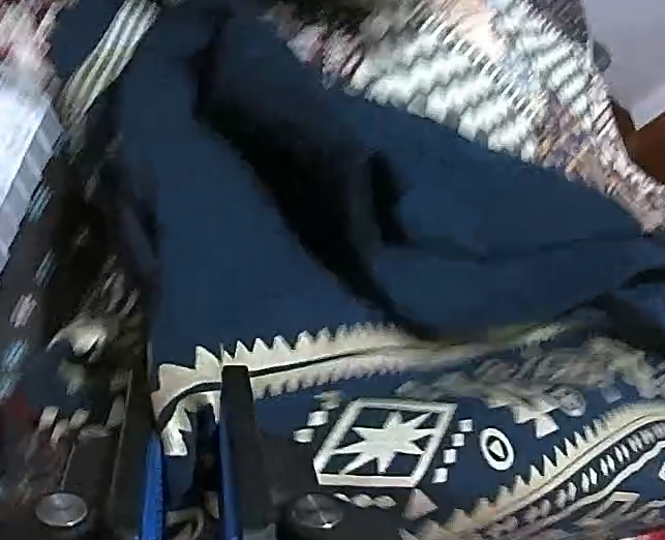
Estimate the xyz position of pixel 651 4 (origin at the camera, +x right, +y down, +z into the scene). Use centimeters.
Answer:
(110.8, -83.2, 180.4)

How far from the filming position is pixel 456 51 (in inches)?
15.69

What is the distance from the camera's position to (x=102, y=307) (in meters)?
0.18

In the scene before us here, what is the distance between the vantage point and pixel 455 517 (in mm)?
147

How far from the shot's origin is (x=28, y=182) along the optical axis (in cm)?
19.0

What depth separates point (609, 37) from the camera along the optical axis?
1.95 m

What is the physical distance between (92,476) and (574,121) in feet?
1.76

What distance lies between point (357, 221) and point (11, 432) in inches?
4.44

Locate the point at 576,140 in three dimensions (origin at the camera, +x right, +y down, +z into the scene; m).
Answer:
(0.216, -0.107, 0.518)

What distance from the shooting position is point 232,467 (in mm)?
89

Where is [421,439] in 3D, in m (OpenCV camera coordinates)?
(0.022, 0.040, 0.148)

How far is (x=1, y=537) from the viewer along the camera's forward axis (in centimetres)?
6.6

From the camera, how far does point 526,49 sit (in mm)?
479

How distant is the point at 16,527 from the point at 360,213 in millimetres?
123

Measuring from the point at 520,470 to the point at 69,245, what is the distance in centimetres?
15.1

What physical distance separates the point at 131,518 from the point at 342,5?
0.31 metres

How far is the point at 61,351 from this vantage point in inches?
6.71
